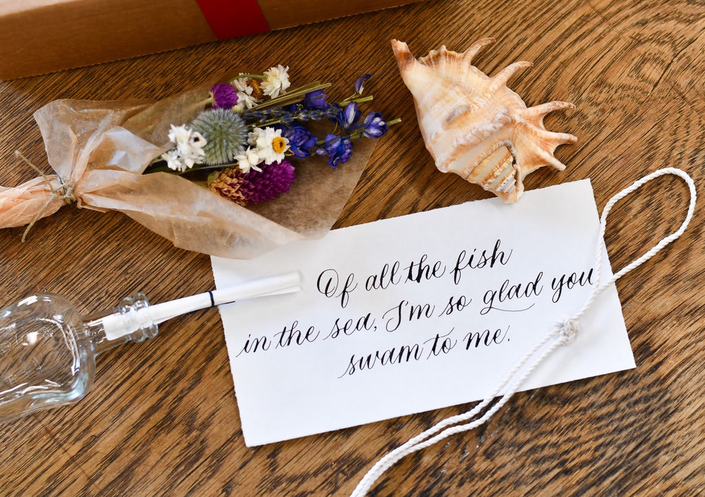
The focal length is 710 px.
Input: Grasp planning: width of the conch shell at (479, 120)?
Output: Approx. 6.0 cm
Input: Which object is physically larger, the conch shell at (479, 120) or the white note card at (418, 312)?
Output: The white note card
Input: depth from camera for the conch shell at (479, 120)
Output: Approx. 29.9 cm
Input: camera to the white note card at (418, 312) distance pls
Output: Approx. 31.7 cm
